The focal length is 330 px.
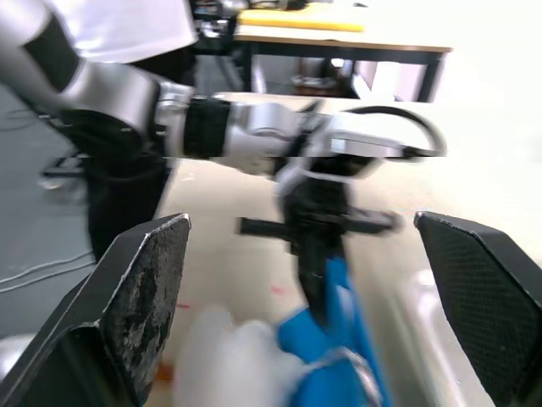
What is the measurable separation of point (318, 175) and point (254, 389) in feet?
0.46

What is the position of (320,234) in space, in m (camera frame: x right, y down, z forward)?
(0.034, 0.023, 0.231)

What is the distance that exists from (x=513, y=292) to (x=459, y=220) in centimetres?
2.6

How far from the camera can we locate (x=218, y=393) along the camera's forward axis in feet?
0.60

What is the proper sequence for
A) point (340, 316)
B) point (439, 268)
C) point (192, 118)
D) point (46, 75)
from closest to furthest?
point (439, 268)
point (340, 316)
point (46, 75)
point (192, 118)

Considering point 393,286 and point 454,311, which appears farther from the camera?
point 393,286

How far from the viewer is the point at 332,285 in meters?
0.20

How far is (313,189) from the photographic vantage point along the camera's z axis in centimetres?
23.8

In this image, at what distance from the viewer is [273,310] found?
263mm

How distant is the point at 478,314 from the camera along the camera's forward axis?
7.1 centimetres

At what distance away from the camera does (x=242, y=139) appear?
11.09 inches

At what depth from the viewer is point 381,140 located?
0.649ft

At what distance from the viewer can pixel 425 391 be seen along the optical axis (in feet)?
0.70

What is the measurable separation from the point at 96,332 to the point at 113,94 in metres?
0.25

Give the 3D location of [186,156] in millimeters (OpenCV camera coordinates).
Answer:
(-76, -40, 299)

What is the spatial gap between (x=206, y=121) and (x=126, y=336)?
0.793ft

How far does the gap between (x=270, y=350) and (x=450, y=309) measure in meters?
0.15

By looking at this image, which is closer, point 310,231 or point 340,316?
point 340,316

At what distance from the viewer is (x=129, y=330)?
0.06 m

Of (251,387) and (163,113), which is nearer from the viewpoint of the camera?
(251,387)

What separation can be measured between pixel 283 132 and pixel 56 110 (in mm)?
176

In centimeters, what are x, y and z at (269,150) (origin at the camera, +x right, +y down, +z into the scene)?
(-0.2, -4.3, 28.3)

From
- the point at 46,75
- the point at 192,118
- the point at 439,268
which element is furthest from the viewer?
the point at 192,118
